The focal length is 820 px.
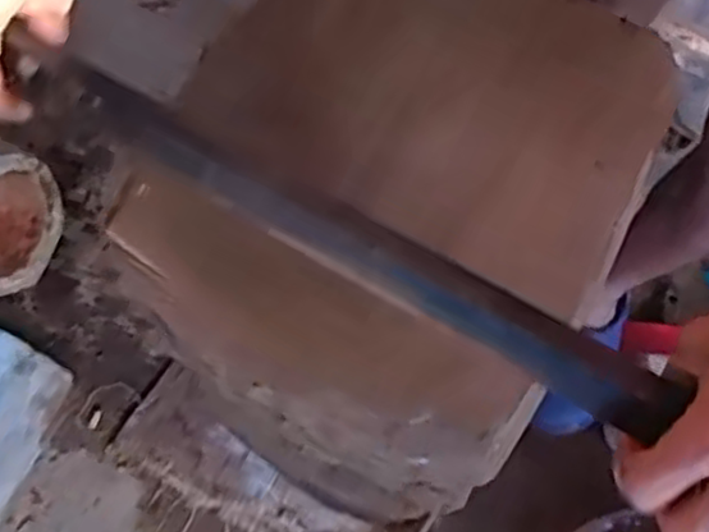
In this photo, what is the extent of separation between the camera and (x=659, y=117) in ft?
1.945

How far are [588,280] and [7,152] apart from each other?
0.809 m

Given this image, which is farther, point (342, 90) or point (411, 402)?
point (342, 90)

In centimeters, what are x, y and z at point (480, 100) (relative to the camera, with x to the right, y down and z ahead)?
(9.3, -12.2, 59.3)

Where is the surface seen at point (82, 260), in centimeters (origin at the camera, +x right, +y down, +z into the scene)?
(-38.3, -1.0, 117.2)

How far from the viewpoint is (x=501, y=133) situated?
586 mm

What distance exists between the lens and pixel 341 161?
0.568 m

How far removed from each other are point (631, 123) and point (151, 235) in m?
0.355

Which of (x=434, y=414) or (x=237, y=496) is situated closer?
(x=434, y=414)

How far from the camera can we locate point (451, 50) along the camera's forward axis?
0.607 metres

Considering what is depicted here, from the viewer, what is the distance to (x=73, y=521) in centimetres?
106.2

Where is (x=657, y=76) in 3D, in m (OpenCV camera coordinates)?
(0.230, -0.144, 0.606)

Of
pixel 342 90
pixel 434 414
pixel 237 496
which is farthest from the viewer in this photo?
pixel 237 496

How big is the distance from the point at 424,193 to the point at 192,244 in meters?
0.162

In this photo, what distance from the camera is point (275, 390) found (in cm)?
54.1

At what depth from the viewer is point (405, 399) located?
53.6cm

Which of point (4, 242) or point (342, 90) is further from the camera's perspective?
point (4, 242)

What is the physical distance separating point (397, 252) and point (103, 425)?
0.798 metres

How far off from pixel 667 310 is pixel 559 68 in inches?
23.44

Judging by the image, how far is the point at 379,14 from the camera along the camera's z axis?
0.619 metres

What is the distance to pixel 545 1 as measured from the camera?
2.080 ft

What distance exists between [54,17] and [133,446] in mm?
742

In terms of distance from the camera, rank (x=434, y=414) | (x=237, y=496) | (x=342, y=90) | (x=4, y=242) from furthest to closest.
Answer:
(x=4, y=242), (x=237, y=496), (x=342, y=90), (x=434, y=414)
